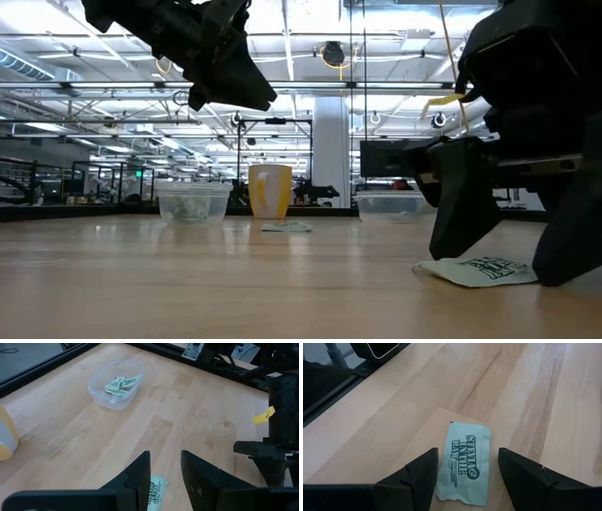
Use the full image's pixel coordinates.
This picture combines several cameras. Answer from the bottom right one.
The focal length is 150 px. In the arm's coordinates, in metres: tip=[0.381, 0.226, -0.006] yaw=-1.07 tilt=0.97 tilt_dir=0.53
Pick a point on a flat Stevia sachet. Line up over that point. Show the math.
Flat Stevia sachet: at (464, 464)
Spot straight below the gripper: (467, 455)
Error right in the picture ≈ -0.002 m
Error up in the picture ≈ -0.007 m
Picture right, in the arm's axes = (cos(yaw), sin(yaw)) = (cos(-1.07), sin(-1.07)) = (0.480, -0.877)
Picture up, in the arm's axes = (-sin(yaw), cos(yaw)) = (0.877, 0.480)
Move = error right · picture right + error up · picture up = -0.002 · (0.480, -0.877) + (-0.007) · (0.877, 0.480) = (-0.007, -0.002) m
Goal = tip + move = (0.381, 0.226) + (-0.007, -0.002) = (0.374, 0.224) m
Length of the move = √((-0.007)² + (-0.002)²) = 0.007 m
Lined up before moving (within 0.02 m)? 0.007 < 0.02, so yes
